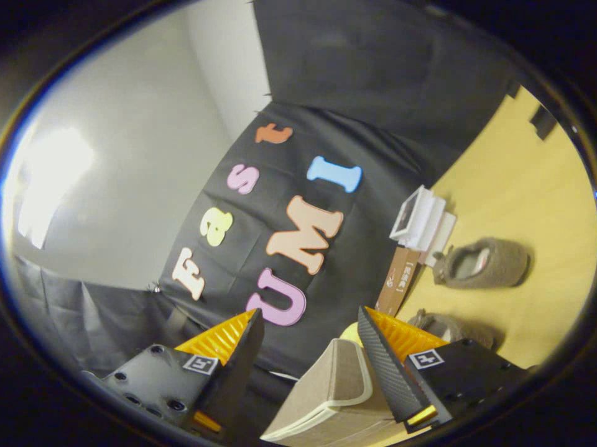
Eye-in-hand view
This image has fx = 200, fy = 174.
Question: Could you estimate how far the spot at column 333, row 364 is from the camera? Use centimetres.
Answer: 23.8 cm

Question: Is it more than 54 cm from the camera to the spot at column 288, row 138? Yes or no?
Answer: Yes

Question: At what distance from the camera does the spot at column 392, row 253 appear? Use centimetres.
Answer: 95.7 cm

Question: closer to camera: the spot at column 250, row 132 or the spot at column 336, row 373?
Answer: The spot at column 336, row 373

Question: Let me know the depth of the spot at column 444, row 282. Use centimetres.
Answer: 26.4 cm

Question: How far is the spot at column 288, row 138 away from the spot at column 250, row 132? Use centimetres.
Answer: 34.2 cm

